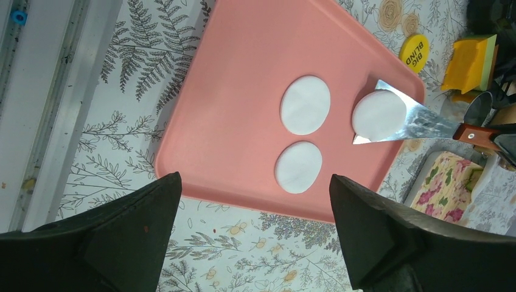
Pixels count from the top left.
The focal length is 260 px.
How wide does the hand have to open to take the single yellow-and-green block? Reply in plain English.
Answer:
The estimated width of the single yellow-and-green block is 0.061 m.
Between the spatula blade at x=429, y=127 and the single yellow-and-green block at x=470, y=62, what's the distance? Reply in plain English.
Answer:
From the spatula blade to the single yellow-and-green block it is 0.118 m.
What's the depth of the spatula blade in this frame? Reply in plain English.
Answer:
In camera coordinates, the spatula blade has a depth of 0.323 m.
